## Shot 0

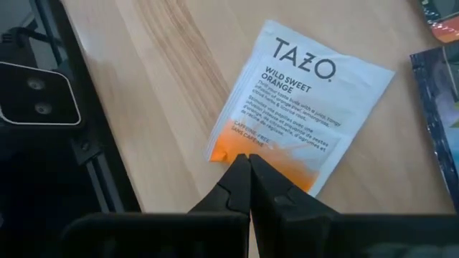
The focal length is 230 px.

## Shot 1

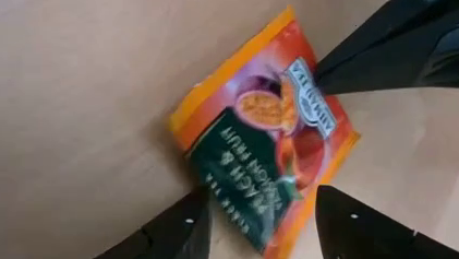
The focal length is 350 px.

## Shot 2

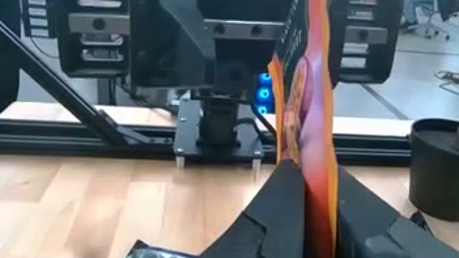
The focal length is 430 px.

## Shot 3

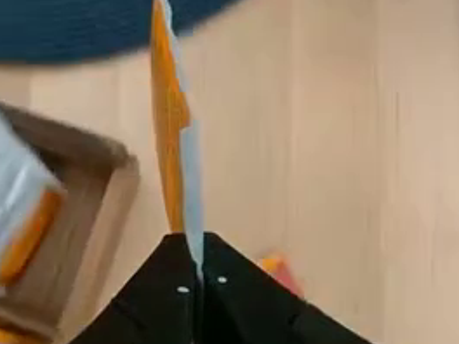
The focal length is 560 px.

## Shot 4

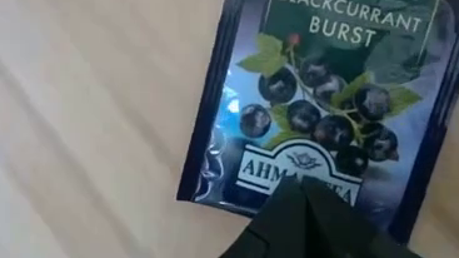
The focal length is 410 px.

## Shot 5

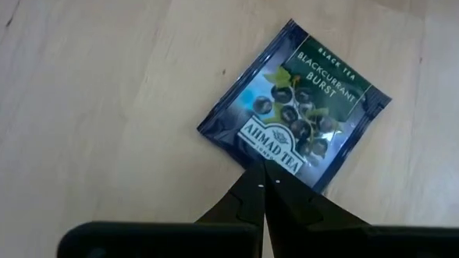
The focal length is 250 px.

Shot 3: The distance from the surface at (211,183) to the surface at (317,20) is eleven centimetres.
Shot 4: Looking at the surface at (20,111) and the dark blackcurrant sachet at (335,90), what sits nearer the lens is the dark blackcurrant sachet at (335,90).
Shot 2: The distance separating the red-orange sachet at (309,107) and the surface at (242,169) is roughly fifty-one centimetres.
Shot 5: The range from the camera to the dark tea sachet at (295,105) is twelve centimetres.
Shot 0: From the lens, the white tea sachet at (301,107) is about twelve centimetres away.
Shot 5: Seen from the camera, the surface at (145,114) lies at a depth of twelve centimetres.
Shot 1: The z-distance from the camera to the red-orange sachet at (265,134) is twelve centimetres.
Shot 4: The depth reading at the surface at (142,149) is eleven centimetres.
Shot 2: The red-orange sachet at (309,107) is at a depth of ten centimetres.
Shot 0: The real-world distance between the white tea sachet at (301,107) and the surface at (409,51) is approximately five centimetres.
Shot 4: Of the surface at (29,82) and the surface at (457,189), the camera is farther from the surface at (29,82).
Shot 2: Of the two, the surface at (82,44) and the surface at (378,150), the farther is the surface at (378,150).
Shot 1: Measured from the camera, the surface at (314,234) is fourteen centimetres away.
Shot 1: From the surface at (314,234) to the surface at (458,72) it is eight centimetres.
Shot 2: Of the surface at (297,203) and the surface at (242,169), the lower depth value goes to the surface at (297,203).
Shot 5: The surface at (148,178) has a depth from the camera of eleven centimetres.
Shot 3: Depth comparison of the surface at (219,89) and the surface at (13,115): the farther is the surface at (219,89).
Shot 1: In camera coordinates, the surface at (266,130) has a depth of twelve centimetres.
